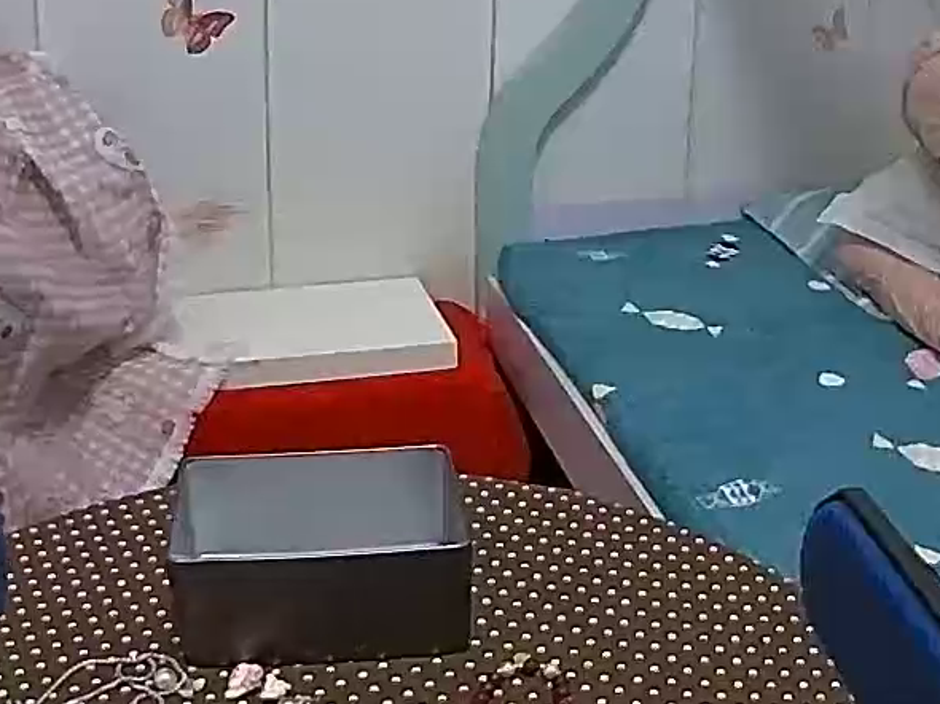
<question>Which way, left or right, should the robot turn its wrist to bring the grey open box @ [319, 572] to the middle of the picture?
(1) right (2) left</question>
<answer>2</answer>
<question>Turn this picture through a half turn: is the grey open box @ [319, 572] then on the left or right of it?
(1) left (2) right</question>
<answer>2</answer>
